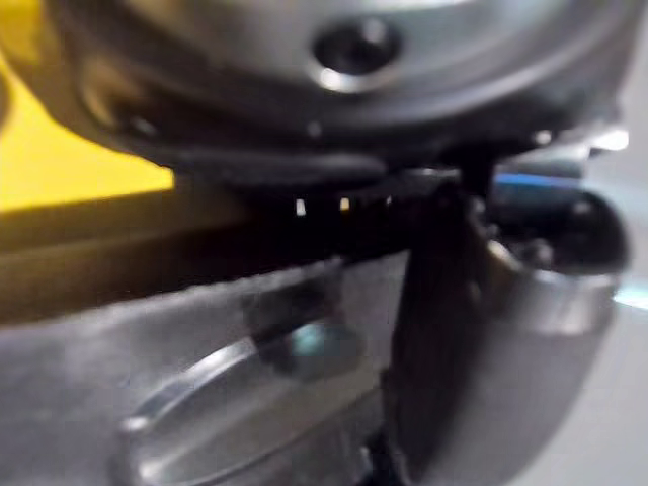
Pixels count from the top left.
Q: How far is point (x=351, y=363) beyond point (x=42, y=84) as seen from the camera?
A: 29 mm.
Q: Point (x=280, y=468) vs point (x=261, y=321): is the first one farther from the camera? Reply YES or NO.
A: YES.
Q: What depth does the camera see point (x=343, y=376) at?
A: 94 mm.
